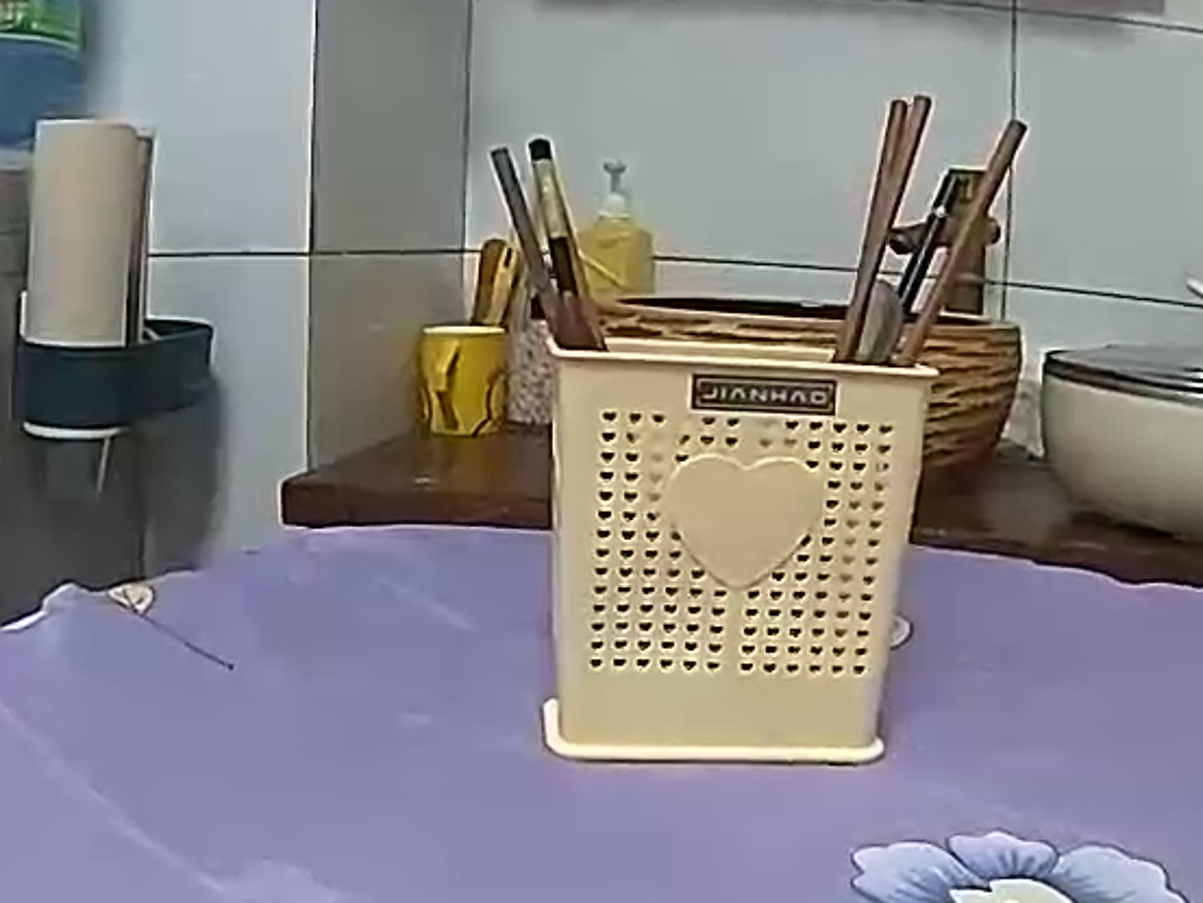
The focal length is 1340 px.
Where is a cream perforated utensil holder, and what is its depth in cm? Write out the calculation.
Pixel: (727, 492)
Edges: (554, 549), (902, 559)
Apparent size = √((902 − 554)² + (559 − 549)²) = 348 px
True size ≈ 13.1 cm
Depth = focal length × true size ÷ apparent size = 1340 × 13.1 ÷ 348 = 50.4 cm
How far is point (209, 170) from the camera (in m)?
1.088
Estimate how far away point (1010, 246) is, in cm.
131.0
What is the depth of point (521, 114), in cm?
140.5
